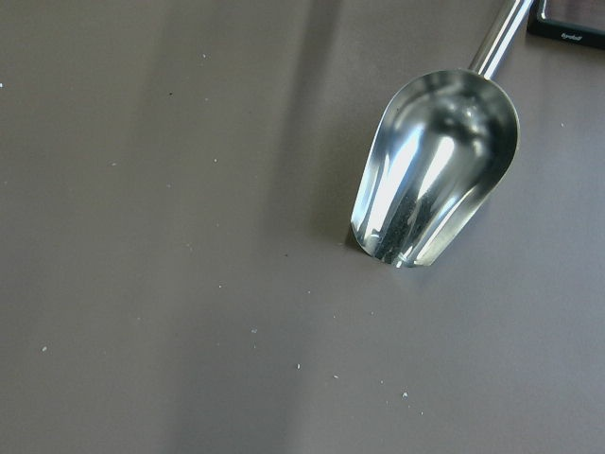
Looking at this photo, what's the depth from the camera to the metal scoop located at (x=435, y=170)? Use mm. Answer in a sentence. The distance between the lens and the metal scoop located at (x=435, y=170) is 323 millimeters.
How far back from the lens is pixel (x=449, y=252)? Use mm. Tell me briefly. The depth at pixel (x=449, y=252) is 335 millimeters.
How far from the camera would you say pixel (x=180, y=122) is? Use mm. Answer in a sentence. The estimated depth of pixel (x=180, y=122) from the camera is 362 millimeters.
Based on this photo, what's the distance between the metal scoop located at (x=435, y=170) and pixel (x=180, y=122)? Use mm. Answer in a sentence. The estimated distance from pixel (x=180, y=122) to the metal scoop located at (x=435, y=170) is 208 millimeters.
